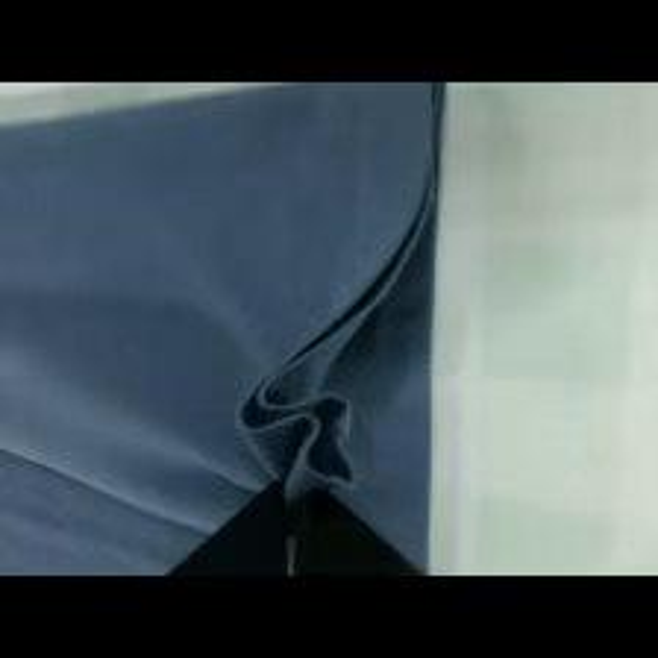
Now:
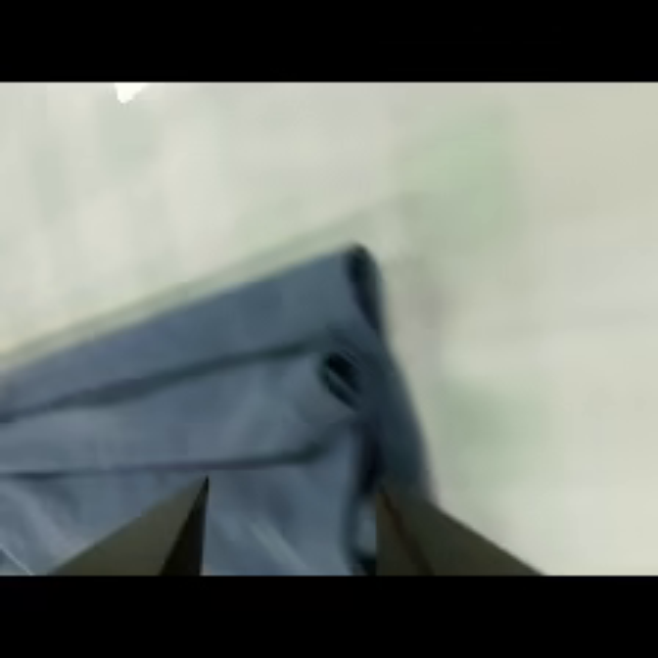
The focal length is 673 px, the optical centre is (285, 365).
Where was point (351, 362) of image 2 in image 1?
moved
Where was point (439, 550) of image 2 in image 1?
on the gripper
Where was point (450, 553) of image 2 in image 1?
on the gripper
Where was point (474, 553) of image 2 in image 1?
on the gripper
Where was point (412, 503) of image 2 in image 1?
on the gripper
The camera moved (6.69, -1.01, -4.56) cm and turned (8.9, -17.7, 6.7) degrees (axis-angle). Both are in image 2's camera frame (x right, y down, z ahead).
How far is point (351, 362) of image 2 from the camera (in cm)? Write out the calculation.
Match in image 1: it moved, so can't triangulate
Depth ≈ 26.1 cm
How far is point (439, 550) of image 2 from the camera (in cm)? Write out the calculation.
Match in image 1: it moves with the camera, so can't triangulate
Depth ≈ 14.4 cm
